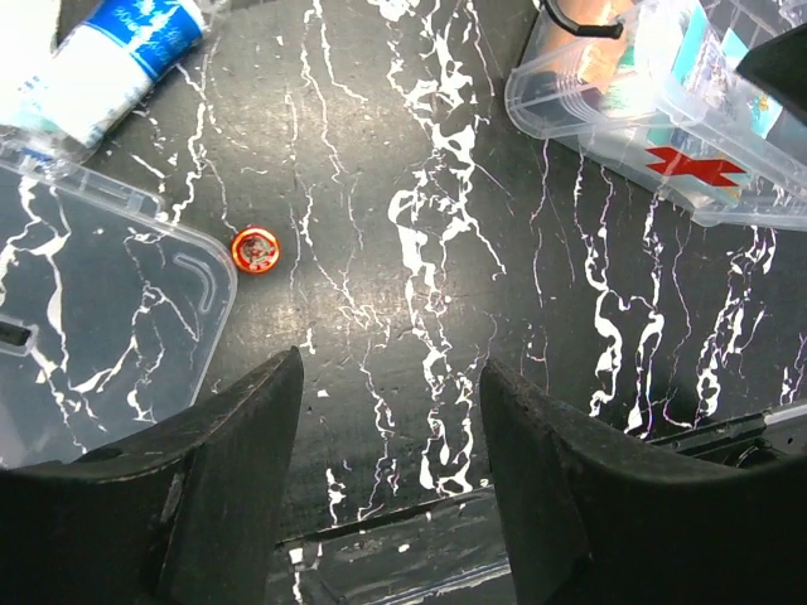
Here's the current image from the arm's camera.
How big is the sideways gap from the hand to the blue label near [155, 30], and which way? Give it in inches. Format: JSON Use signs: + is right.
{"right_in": -4.0}
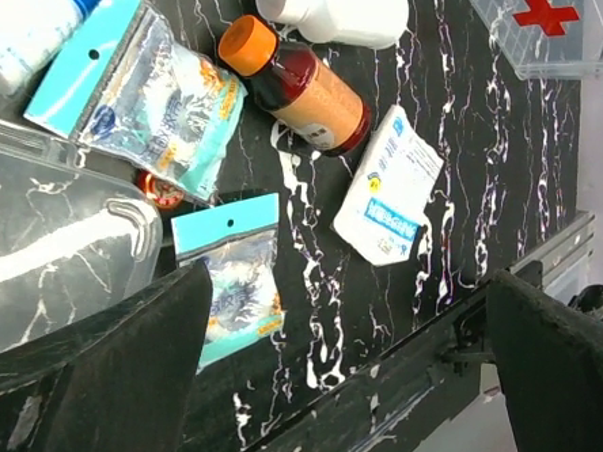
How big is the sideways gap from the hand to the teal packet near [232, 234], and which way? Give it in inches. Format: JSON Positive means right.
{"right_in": -2.7}
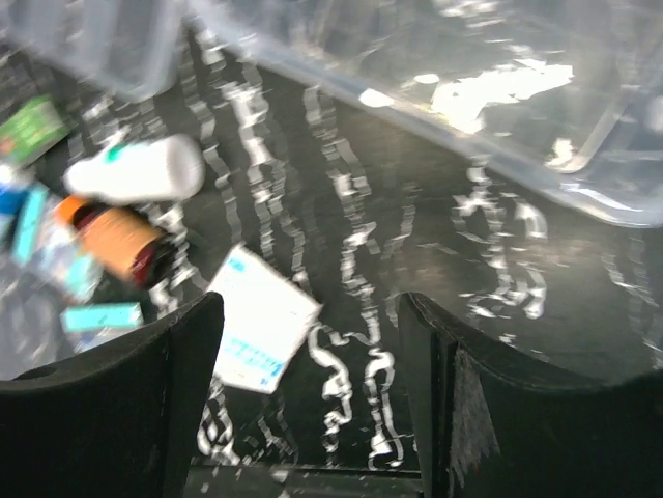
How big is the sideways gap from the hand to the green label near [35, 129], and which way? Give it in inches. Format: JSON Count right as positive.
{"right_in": -9.3}
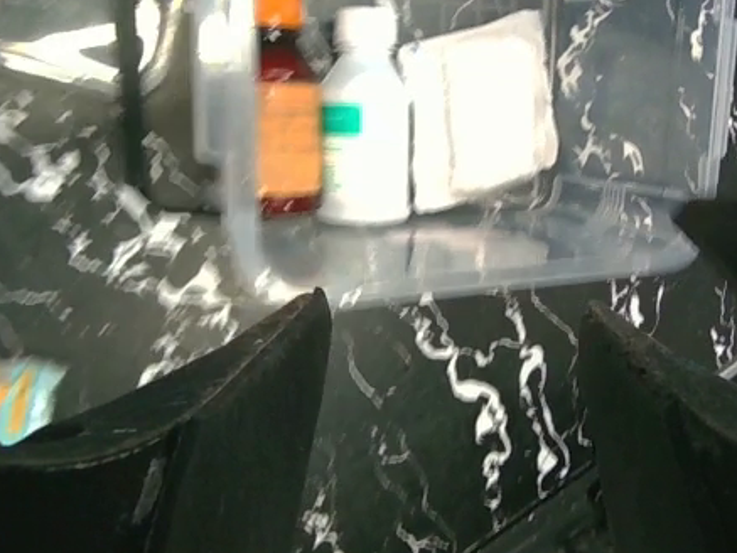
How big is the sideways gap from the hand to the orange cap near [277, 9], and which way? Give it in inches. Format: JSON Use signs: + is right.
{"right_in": -3.1}
